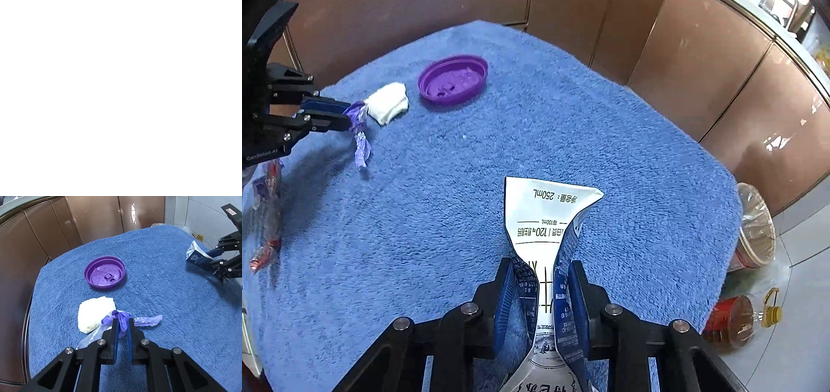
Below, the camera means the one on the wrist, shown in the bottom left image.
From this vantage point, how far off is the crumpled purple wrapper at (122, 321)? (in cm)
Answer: Close to 12.6 centimetres.
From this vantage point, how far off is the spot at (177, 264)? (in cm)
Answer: Close to 22.2 centimetres.
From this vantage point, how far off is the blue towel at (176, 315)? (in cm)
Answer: Close to 16.0 centimetres.
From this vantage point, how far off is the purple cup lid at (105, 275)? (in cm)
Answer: Close to 22.0 centimetres.
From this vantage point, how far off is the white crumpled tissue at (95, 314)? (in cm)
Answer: Close to 16.9 centimetres.
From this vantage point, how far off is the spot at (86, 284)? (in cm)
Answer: Close to 22.4 centimetres.
